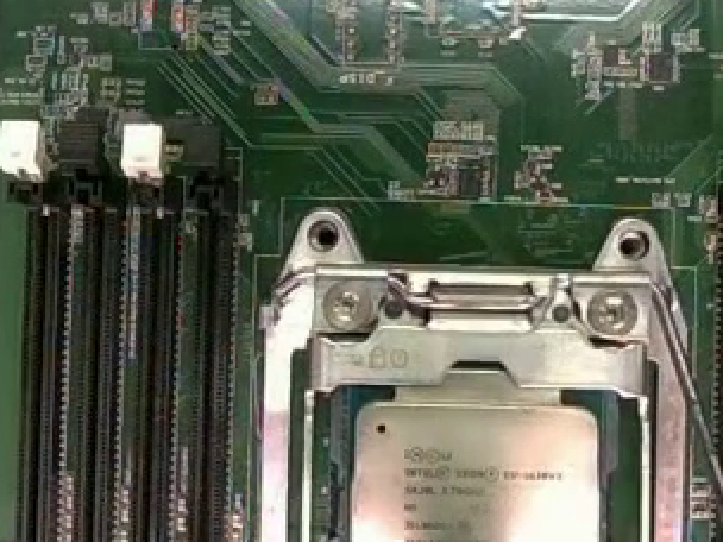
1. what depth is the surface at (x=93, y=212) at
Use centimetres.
16.5
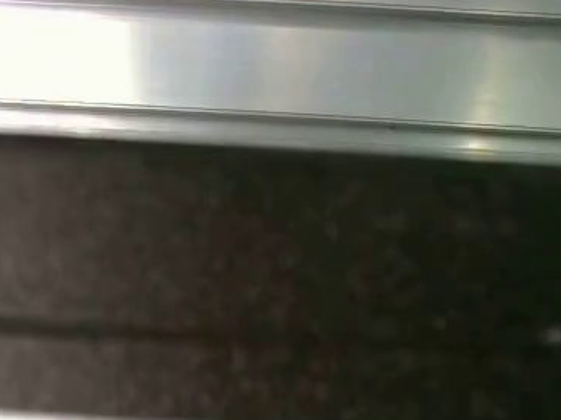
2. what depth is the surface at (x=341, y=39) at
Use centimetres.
21.5
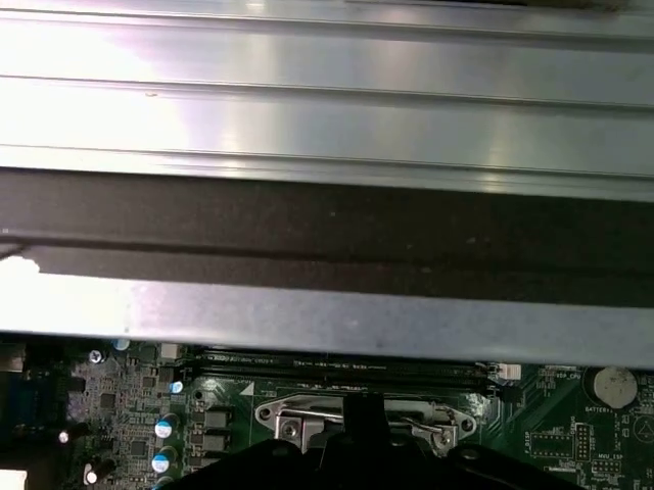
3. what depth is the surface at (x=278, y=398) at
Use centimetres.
18.9
